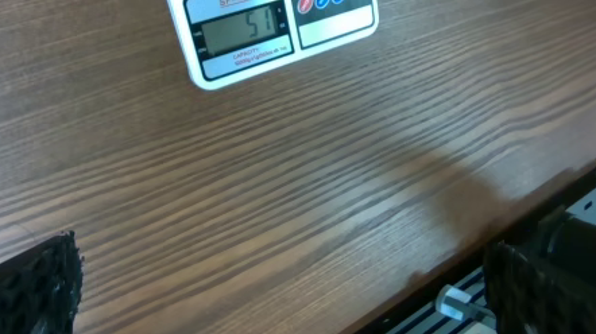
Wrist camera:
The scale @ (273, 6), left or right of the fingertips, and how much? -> 1.3 cm to the left
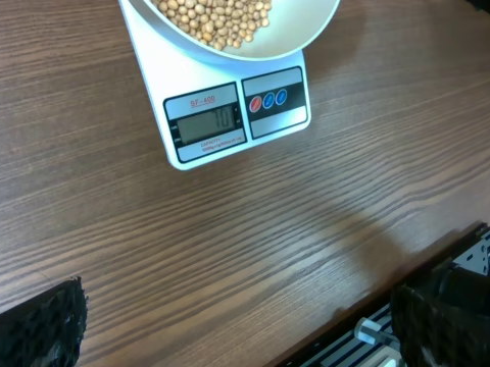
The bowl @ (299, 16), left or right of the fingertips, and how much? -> 4.1 cm to the right
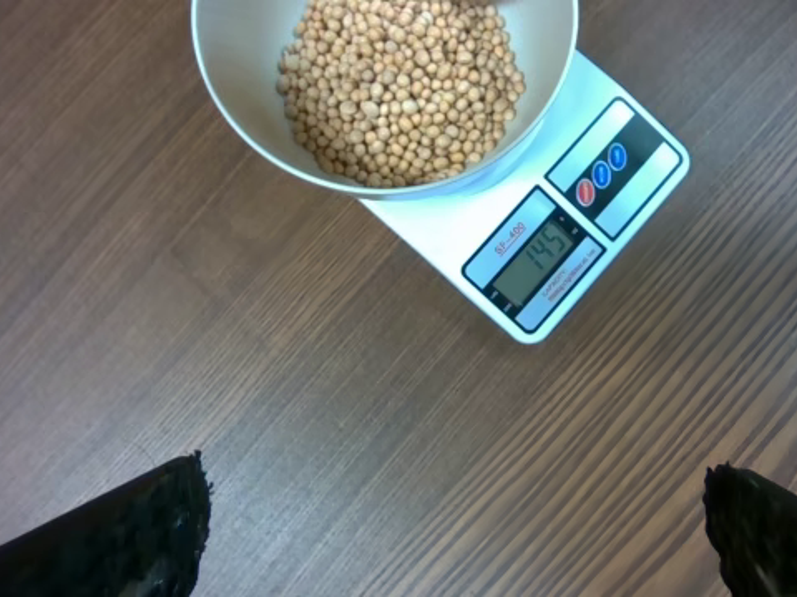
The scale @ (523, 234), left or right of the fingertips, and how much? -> 3.0 cm to the right
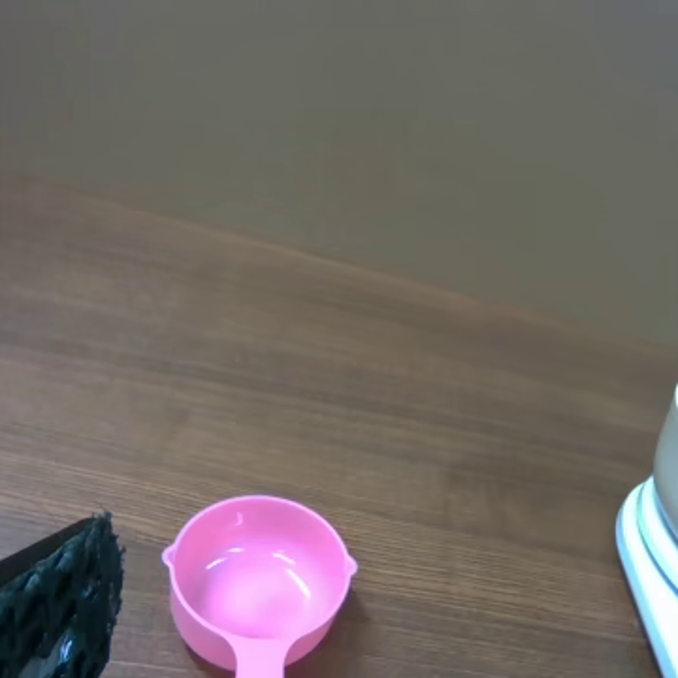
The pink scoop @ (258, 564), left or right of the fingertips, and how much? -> 7.3 cm to the left
